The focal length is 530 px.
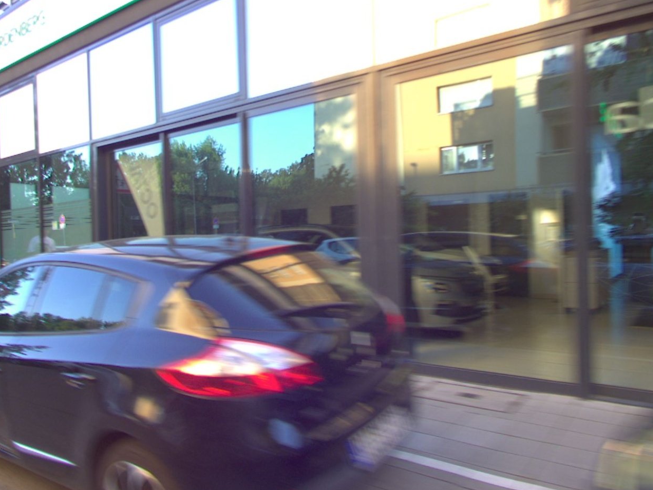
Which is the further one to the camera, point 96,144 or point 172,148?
point 96,144

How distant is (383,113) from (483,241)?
61.9 inches

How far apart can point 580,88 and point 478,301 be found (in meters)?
1.87

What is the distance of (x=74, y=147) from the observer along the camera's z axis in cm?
848

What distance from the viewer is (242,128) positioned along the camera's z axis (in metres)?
6.39

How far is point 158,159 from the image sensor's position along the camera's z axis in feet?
26.4

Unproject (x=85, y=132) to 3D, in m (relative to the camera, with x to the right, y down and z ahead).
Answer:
(-4.00, -1.82, 8.31)

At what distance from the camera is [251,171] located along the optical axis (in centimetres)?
639

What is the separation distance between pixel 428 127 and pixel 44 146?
1935 cm

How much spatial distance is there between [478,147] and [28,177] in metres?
45.4

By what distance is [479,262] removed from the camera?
16.4ft

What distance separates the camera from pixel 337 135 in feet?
95.0

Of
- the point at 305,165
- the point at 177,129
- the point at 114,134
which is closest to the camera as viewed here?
the point at 177,129

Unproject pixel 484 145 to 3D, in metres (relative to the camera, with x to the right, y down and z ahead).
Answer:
(1.37, -0.85, 4.88)

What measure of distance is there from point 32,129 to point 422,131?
62.9 ft

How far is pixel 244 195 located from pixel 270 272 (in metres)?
3.99

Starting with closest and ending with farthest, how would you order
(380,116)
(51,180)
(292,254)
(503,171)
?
1. (292,254)
2. (503,171)
3. (380,116)
4. (51,180)

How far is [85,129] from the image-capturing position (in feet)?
27.1

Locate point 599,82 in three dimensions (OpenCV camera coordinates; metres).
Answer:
(2.13, -1.25, 4.52)

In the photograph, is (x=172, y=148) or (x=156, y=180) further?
(x=156, y=180)

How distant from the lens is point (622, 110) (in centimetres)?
2037

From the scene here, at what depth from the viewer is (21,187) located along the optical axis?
136 feet
